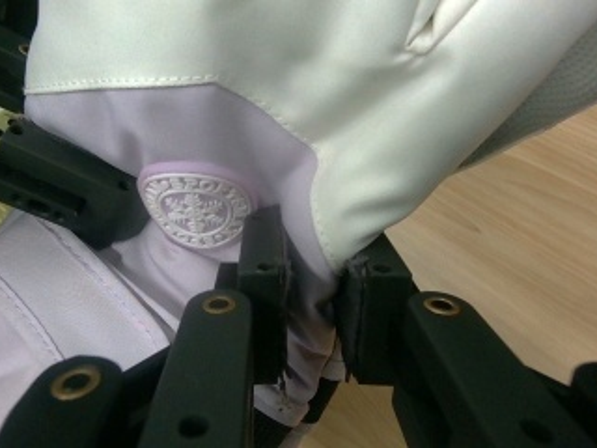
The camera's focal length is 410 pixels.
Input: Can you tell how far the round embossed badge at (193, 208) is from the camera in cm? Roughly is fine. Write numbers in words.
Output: Nine centimetres.
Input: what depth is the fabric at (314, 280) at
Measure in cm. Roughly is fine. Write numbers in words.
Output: Nine centimetres.
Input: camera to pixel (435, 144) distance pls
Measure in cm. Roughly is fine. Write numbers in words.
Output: Seven centimetres.
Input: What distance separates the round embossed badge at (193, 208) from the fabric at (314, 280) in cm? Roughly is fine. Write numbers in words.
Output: Three centimetres.
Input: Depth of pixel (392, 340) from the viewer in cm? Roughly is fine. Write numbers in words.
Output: Eight centimetres.
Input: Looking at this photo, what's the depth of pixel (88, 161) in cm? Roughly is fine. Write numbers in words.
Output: Nine centimetres.
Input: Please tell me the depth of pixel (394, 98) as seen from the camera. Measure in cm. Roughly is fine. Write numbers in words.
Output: Seven centimetres.
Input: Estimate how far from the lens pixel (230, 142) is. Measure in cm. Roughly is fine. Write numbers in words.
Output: Eight centimetres.
